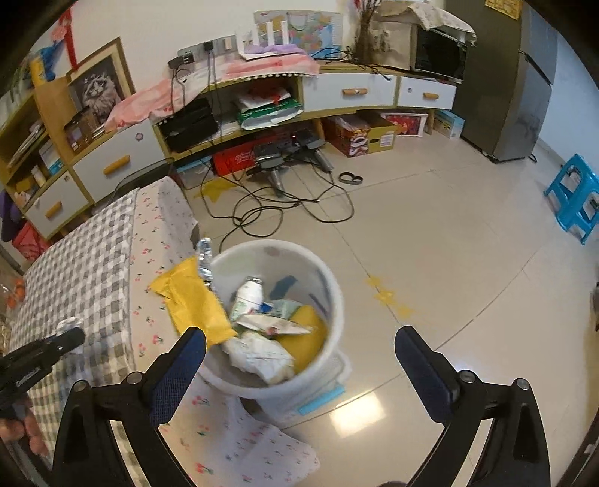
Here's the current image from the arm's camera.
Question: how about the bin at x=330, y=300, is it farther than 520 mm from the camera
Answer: No

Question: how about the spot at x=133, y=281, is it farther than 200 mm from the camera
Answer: Yes

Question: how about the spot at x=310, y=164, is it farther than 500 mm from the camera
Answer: Yes

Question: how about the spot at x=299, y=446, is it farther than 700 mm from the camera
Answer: No

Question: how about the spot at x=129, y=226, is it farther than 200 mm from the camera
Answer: Yes

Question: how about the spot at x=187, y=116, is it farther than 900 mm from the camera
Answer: No

